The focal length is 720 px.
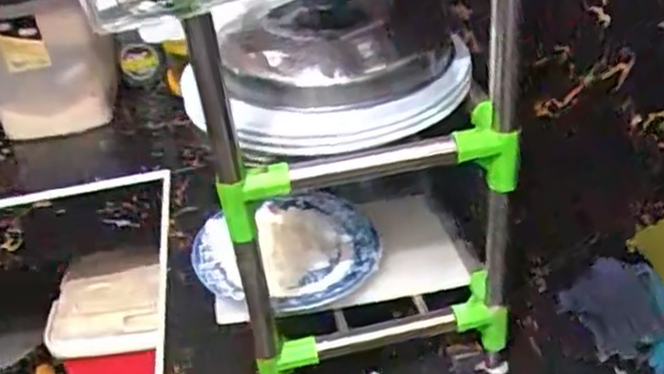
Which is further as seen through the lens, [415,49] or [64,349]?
[64,349]

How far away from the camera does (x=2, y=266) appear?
47.95 inches

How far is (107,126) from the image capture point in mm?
1297

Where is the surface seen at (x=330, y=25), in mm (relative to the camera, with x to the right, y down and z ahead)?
(-1, -140, 618)

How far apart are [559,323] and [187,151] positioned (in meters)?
0.76

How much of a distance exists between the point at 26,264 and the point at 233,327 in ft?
2.19

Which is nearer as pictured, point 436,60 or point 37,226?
point 436,60

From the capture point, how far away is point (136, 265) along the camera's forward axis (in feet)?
4.03

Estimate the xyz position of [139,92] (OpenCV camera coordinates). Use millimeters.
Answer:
(-337, -167, 1267)

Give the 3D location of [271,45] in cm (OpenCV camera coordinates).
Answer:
(-5.1, -12.1, 61.0)

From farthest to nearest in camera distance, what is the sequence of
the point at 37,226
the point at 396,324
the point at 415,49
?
1. the point at 37,226
2. the point at 396,324
3. the point at 415,49

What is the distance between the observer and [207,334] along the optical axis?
0.70 m

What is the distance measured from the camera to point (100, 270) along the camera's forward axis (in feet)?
4.03

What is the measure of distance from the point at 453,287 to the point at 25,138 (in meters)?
0.91

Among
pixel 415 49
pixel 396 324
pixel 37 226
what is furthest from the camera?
pixel 37 226

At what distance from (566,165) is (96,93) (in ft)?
2.90

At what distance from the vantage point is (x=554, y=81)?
0.62 meters

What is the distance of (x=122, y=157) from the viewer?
1336mm

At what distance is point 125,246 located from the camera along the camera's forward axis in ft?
3.92

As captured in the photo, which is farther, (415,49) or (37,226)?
(37,226)

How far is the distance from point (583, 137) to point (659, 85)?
0.264ft

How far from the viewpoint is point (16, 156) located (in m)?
1.24

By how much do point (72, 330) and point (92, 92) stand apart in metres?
0.41
